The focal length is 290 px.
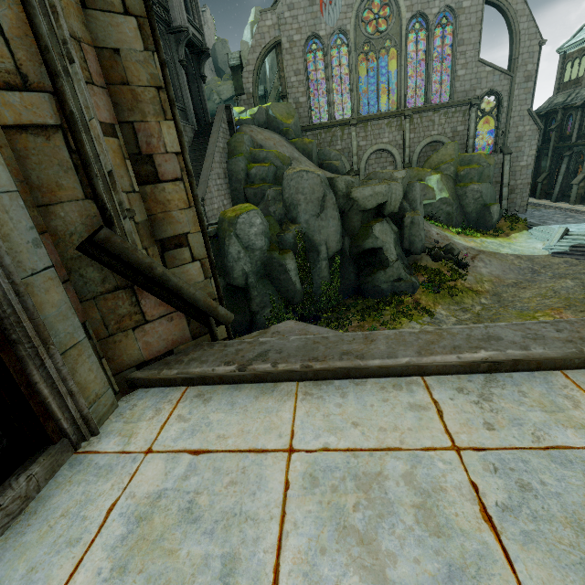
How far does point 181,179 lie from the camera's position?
5070mm

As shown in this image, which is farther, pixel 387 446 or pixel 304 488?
pixel 387 446

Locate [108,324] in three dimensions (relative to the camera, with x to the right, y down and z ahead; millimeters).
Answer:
(-1976, 348, 3139)

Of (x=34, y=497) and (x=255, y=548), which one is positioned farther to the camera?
(x=34, y=497)

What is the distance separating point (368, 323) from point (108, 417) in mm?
14460

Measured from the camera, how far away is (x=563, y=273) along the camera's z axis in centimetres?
1820

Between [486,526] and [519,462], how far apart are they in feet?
1.94

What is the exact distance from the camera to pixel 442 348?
3.05 m

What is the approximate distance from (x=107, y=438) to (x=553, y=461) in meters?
3.74

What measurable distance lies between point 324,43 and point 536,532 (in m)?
33.5

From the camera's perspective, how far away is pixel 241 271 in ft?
49.5

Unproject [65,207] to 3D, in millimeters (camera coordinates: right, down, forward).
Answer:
(-2102, -783, 2707)

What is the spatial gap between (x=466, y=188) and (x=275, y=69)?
113 ft

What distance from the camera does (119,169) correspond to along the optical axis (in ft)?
14.1

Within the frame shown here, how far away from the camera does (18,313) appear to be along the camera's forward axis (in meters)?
2.30

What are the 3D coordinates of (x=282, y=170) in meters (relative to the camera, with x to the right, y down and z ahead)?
(-0.71, -9.02, 21.61)

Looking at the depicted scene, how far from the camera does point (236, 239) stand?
14.7m

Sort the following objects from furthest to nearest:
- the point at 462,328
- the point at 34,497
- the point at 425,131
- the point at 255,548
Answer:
the point at 425,131, the point at 462,328, the point at 34,497, the point at 255,548

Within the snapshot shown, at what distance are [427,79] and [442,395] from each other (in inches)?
1280

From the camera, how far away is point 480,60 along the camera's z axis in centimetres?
2514

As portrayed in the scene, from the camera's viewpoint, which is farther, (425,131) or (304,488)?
(425,131)

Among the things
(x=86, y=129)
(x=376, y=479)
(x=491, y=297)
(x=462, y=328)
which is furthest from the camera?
(x=491, y=297)

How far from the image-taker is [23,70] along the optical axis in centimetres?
236
